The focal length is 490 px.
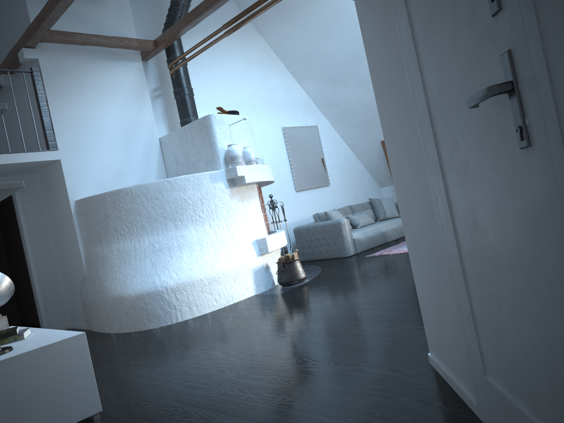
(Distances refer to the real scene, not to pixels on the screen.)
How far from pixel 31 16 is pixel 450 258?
6044 millimetres

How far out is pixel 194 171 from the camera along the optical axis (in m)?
6.44

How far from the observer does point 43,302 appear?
21.0 feet

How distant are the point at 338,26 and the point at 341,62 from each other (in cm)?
69

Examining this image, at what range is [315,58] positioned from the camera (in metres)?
8.78

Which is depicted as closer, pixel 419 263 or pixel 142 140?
pixel 419 263

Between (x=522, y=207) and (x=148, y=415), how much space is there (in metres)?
2.33

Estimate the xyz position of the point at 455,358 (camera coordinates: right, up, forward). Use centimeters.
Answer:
(75, -64, 211)

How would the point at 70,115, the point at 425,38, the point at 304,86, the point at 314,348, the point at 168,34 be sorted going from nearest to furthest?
the point at 425,38 → the point at 314,348 → the point at 70,115 → the point at 168,34 → the point at 304,86

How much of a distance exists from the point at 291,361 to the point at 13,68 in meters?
5.59

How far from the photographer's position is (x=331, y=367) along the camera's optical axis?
9.37 ft

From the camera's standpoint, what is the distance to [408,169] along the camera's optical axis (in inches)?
87.3

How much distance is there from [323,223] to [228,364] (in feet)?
15.7

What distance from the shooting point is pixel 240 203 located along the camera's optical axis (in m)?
6.18

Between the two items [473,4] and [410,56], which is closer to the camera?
[473,4]

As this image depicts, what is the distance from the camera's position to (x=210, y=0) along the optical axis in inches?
228

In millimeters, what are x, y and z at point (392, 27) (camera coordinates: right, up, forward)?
(449, 747, 1987)

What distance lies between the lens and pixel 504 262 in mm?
1351

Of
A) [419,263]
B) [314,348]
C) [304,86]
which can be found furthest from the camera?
[304,86]

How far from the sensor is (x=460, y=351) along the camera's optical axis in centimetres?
201

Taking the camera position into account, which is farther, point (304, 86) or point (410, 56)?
point (304, 86)

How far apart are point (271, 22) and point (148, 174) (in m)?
3.75

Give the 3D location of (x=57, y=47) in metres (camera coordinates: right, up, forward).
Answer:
(-2.80, 2.04, 6.08)
